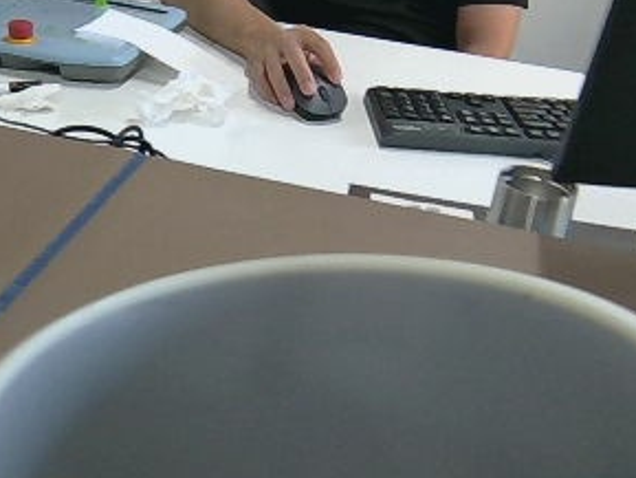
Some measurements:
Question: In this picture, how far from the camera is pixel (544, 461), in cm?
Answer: Around 13.8 cm.

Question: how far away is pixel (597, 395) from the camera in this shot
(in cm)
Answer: Around 13.2 cm.

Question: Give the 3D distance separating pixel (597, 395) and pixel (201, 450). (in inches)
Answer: Around 2.1 in.

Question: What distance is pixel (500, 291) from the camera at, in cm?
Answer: Around 13.7 cm.

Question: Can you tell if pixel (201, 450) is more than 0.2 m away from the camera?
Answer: No.

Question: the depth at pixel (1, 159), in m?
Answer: Around 0.707 m.

